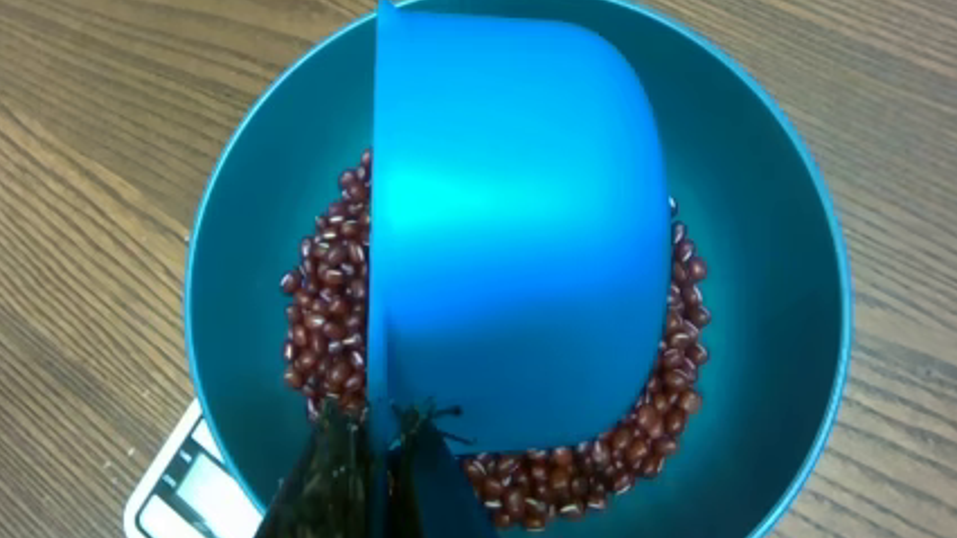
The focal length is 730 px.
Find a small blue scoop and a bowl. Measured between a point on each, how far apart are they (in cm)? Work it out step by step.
Small blue scoop: pixel (519, 176), depth ~ 10.6 cm
Bowl: pixel (674, 530), depth ~ 18.5 cm
Offset in the image plane ~ 10.4 cm
Depth offset = 18.5 - 10.6 = 7.9 cm
Distance = sqrt(offset in the image plane**2 + depth offset**2) = sqrt(10.4**2 + 7.9**2) = 13.1 cm
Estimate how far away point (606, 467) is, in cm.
21.1
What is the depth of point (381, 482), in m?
0.078
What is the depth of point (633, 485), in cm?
21.1
